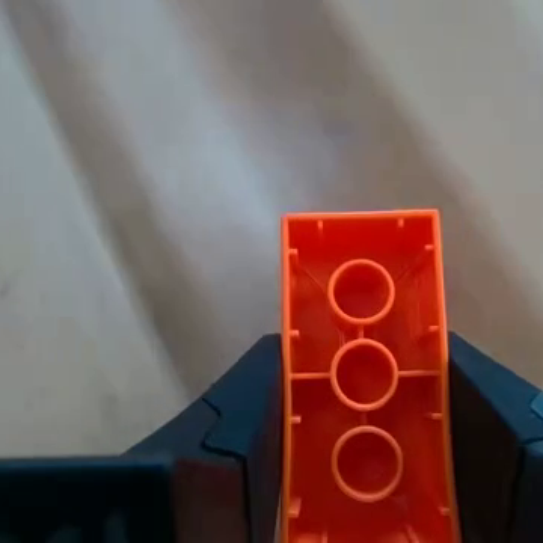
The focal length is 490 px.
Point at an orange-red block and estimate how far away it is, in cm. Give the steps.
Position in the image: (367, 462)
Opposite edges: (284, 376), (447, 376)
Apparent span = 447 - 284 = 163 px
Real span ≈ 2.9 cm
Distance = focal length × real span / apparent span = 490 × 2.9 / 163 = 8.7 cm
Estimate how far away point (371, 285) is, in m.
0.094
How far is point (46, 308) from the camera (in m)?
0.127
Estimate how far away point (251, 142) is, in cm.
13.3
